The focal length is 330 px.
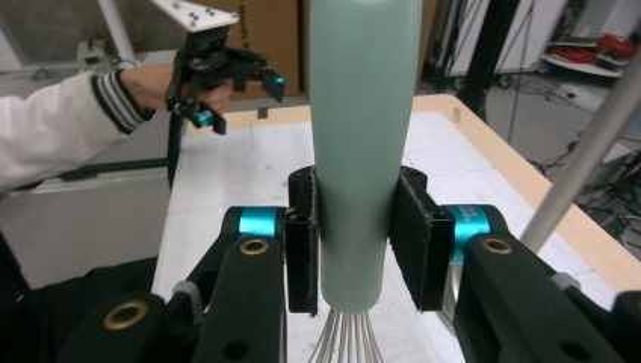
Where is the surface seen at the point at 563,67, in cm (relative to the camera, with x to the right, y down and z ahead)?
(186.8, -87.5, 250.7)

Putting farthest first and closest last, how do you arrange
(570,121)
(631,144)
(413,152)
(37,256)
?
(570,121), (631,144), (37,256), (413,152)

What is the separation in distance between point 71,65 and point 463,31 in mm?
2652

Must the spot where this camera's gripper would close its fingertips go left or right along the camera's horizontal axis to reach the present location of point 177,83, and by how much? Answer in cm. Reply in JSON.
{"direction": "left", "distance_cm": 17.0}

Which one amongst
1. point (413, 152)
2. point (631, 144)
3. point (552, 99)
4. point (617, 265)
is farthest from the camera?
point (552, 99)

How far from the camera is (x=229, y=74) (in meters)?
0.421

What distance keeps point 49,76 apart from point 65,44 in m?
0.245

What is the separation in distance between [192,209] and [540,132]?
207.3 centimetres

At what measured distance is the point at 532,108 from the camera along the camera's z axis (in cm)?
211.1

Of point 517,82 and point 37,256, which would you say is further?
point 517,82

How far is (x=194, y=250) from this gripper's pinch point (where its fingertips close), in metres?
0.335

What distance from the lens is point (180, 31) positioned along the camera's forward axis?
2453mm

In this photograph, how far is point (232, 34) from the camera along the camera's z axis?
1793 mm

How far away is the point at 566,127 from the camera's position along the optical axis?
193.0cm

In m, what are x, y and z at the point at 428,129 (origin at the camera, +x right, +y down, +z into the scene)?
(0.204, -0.097, 0.618)

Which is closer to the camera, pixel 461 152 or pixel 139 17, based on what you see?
pixel 461 152

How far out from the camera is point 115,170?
149.2 centimetres

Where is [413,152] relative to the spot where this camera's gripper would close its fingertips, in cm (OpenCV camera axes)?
(15.0, -5.6, 44.8)

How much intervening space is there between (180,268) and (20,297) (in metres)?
0.298

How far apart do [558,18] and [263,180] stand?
2715 millimetres

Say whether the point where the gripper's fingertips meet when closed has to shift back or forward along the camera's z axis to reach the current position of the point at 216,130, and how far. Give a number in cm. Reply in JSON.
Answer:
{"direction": "forward", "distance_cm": 25.2}

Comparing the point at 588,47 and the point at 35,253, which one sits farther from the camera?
the point at 588,47

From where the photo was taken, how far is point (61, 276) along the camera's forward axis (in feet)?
3.581

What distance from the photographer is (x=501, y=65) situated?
2.130 m

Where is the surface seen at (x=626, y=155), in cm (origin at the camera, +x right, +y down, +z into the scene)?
(131.2, -11.1, 139.8)

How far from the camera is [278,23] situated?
5.957 feet

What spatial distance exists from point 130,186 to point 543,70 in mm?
2892
